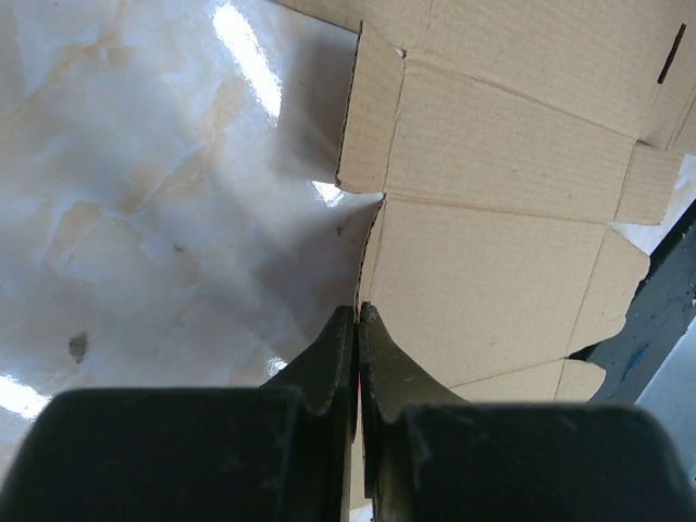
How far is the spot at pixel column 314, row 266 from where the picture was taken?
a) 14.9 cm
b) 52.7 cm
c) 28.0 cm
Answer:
a
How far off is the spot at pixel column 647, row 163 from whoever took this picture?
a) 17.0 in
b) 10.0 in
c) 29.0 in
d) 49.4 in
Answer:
b
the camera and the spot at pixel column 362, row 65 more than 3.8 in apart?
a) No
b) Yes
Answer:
b
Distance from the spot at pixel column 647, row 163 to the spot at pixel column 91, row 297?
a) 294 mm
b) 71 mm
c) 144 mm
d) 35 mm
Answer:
a
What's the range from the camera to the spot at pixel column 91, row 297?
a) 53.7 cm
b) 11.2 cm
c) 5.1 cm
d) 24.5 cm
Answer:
b
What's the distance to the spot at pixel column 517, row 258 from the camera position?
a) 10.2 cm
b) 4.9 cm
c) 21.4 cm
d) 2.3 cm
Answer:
c
